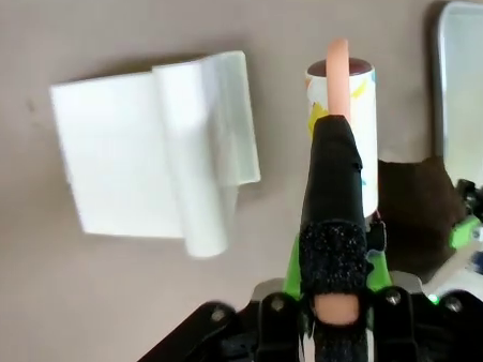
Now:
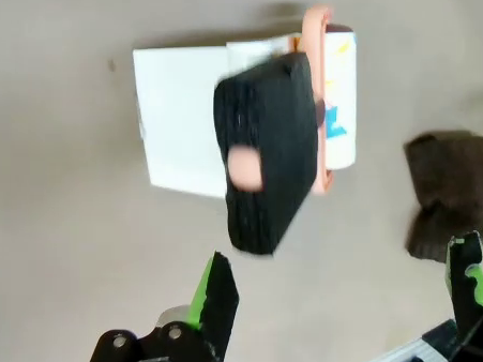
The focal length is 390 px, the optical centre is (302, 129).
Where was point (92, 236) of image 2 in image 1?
[32, 294]
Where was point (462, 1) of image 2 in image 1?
[374, 9]
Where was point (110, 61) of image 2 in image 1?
[28, 101]
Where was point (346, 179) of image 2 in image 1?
[281, 199]
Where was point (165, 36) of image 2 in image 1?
[84, 70]
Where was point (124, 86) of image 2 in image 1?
[46, 127]
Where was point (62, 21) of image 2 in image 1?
out of view
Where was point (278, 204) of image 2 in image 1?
moved
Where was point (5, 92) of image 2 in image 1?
out of view
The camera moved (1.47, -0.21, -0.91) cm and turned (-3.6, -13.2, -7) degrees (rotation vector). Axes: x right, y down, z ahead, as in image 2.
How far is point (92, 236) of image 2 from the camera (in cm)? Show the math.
Match in image 1: (32, 294)
Lens distortion: too large to triangulate
Depth by eye ≈ 27.0 cm
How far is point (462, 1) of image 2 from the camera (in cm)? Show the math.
Match in image 1: (374, 9)
Lens distortion: too large to triangulate
Depth by eye ≈ 37.8 cm
